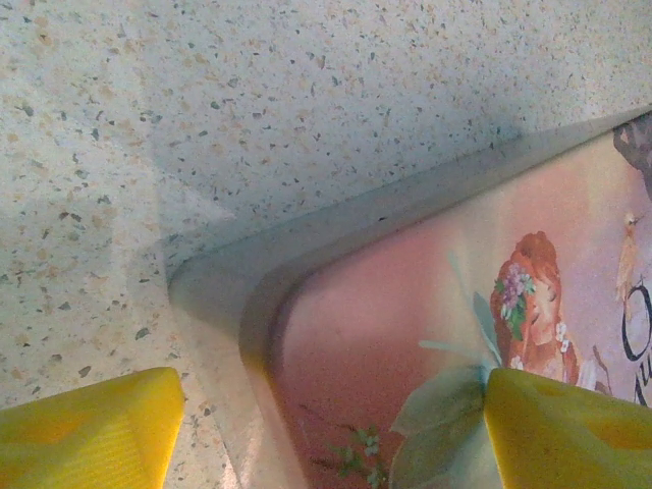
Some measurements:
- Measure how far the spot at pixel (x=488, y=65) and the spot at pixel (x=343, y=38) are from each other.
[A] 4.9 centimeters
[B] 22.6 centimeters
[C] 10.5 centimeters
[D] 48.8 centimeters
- [C] 10.5 centimeters
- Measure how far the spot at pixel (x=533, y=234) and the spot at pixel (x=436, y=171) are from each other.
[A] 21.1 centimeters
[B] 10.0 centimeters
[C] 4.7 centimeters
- [B] 10.0 centimeters
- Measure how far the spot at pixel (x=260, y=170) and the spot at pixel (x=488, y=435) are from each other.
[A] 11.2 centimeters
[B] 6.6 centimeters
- [A] 11.2 centimeters
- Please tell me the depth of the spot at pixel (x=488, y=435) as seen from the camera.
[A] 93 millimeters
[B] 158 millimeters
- [A] 93 millimeters
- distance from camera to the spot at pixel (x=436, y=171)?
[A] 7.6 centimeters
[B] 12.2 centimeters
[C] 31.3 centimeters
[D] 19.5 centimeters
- [D] 19.5 centimeters
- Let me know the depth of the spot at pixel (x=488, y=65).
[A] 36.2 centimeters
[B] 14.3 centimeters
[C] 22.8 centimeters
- [C] 22.8 centimeters
